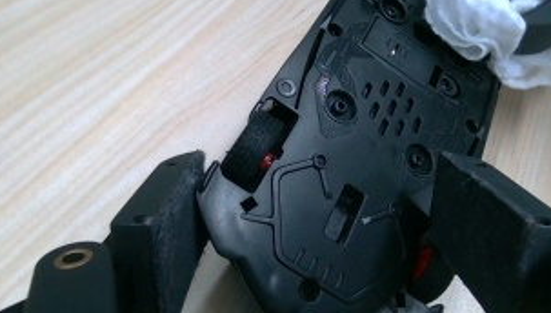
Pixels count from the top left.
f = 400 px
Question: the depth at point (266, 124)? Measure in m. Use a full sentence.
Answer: The picture puts point (266, 124) at a depth of 0.093m.

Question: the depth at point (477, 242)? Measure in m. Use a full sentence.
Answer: The picture puts point (477, 242) at a depth of 0.075m.

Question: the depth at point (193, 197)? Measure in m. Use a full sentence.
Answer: The picture puts point (193, 197) at a depth of 0.087m.

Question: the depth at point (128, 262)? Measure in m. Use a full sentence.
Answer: The picture puts point (128, 262) at a depth of 0.067m.

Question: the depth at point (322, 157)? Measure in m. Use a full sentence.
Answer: The picture puts point (322, 157) at a depth of 0.092m.

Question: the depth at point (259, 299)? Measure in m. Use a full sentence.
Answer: The picture puts point (259, 299) at a depth of 0.082m.

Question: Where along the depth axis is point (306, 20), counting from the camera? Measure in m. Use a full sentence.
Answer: Looking through the camera, point (306, 20) is about 0.188m away.

